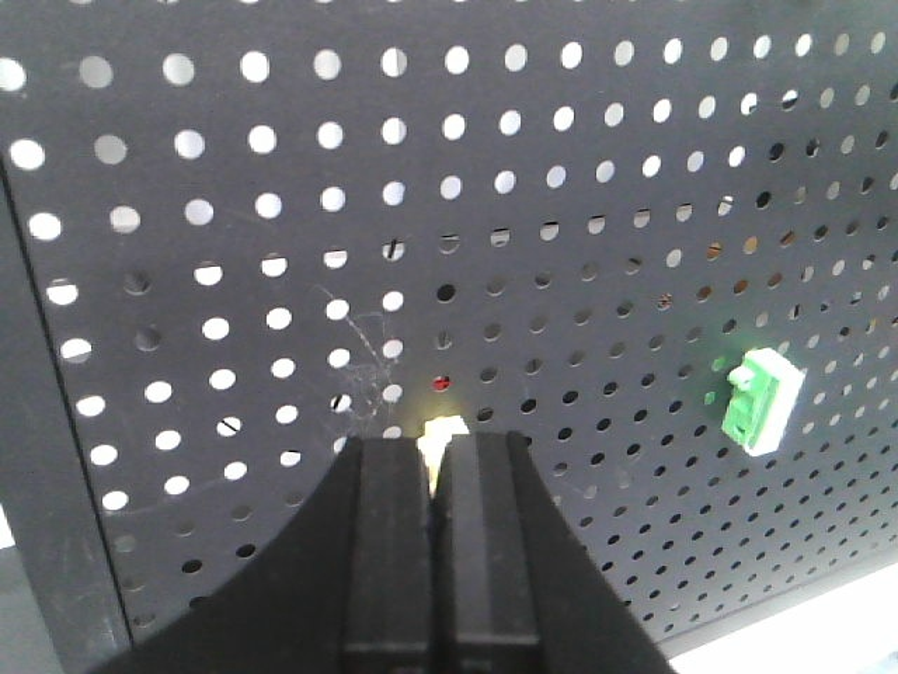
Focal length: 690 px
the toggle estimated length	3.8cm
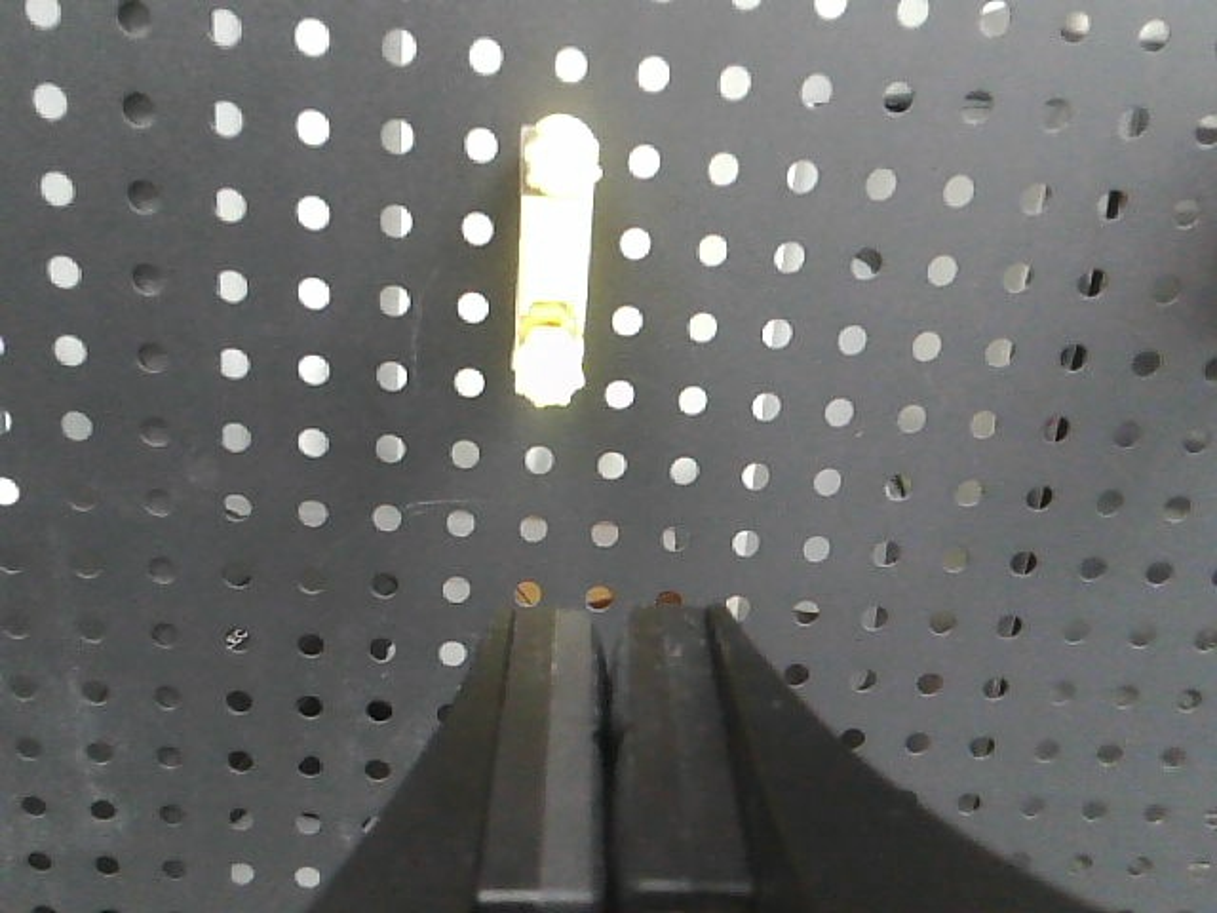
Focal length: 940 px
the pale yellow upright fitting estimated length	5.5cm
